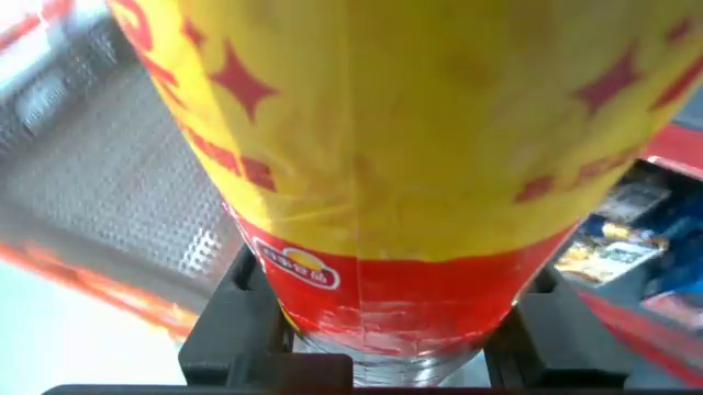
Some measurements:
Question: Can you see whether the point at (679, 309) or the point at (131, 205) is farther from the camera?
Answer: point at (679, 309)

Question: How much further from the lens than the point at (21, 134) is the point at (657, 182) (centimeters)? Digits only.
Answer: 16.7

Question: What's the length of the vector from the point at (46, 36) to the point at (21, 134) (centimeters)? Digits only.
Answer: 13.5

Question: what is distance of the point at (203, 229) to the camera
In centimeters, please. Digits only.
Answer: 45.2

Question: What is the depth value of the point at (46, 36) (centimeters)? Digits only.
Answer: 48.4

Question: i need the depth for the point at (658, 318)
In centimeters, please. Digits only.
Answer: 67.8

